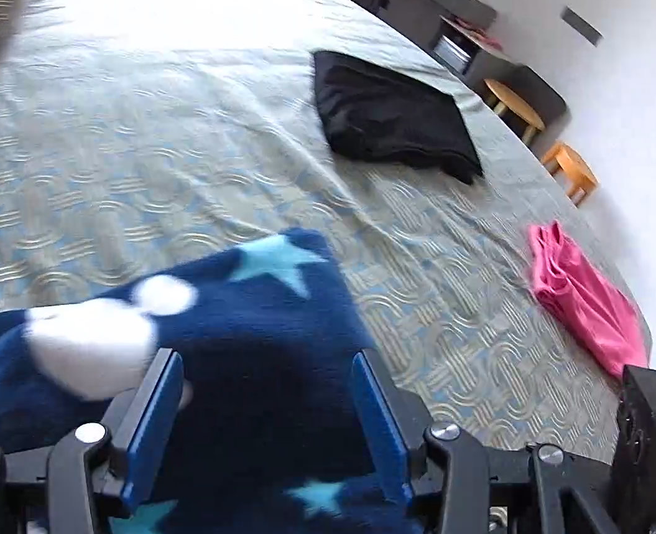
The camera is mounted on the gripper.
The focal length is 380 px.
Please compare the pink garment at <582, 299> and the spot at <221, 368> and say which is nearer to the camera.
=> the spot at <221, 368>
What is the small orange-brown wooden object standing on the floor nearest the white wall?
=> It appears to be a small wooden stool.
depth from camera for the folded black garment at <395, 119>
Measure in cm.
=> 52.7 centimeters
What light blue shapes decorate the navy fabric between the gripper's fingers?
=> Stars
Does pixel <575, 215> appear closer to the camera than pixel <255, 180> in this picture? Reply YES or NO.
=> NO
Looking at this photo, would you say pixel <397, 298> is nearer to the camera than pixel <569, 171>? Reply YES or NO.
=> YES
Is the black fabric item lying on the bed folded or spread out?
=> Folded
